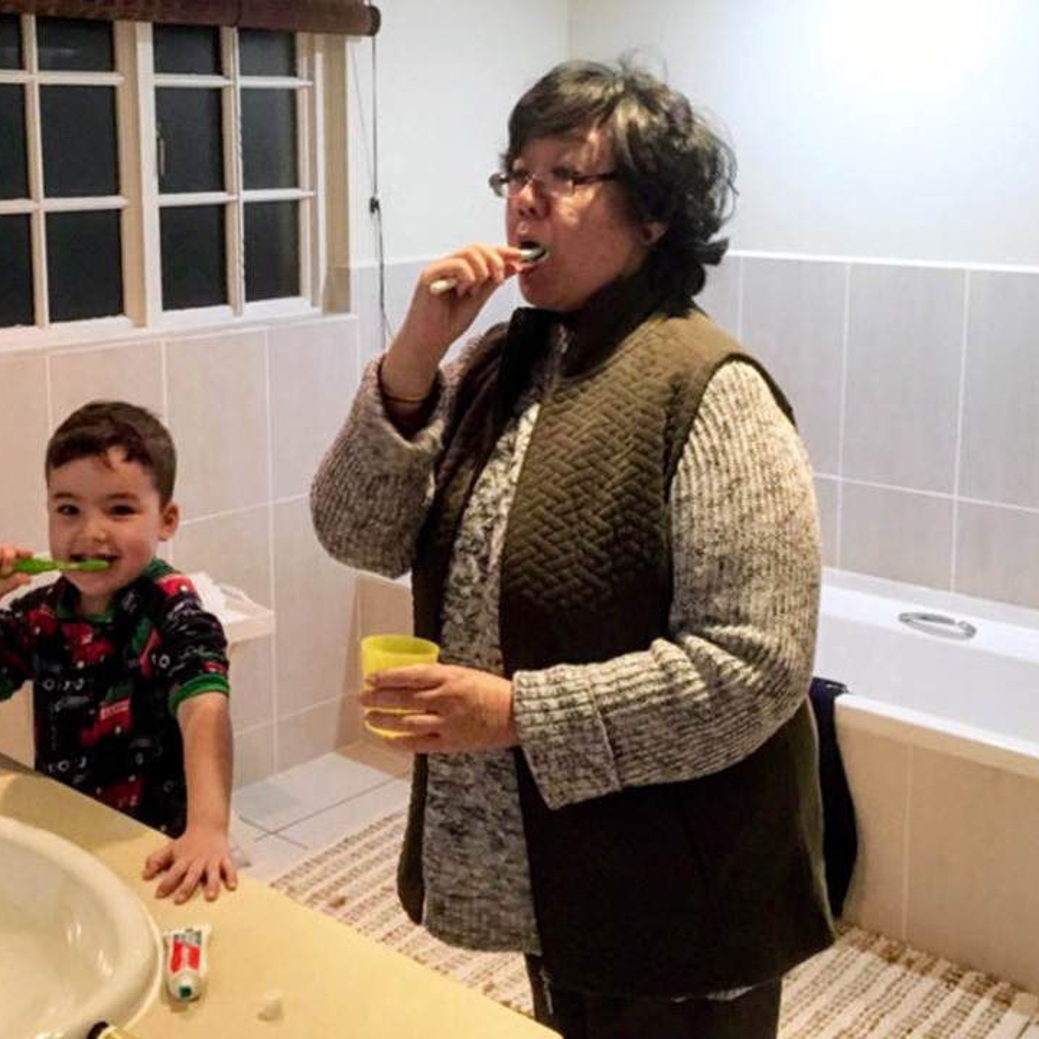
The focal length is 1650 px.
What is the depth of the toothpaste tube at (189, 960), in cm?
118.4
